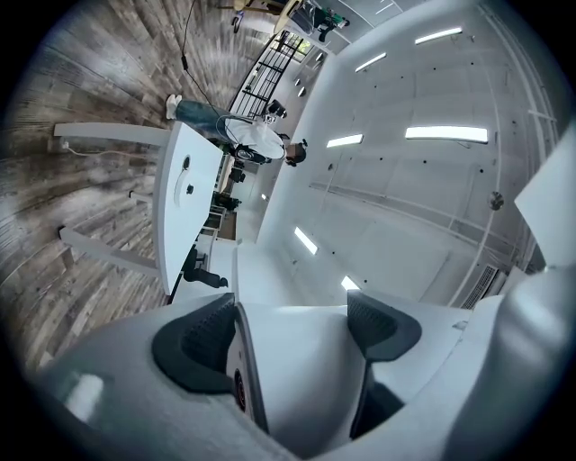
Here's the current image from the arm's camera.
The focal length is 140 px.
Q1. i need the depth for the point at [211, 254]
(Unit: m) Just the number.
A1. 2.836

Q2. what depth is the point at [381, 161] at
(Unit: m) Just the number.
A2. 2.528

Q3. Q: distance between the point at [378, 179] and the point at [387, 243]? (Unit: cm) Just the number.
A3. 141.4

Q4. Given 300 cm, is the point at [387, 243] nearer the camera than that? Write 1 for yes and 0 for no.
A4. 1

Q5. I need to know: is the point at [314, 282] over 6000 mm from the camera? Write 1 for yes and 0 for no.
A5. 0

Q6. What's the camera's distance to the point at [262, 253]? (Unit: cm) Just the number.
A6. 470.9

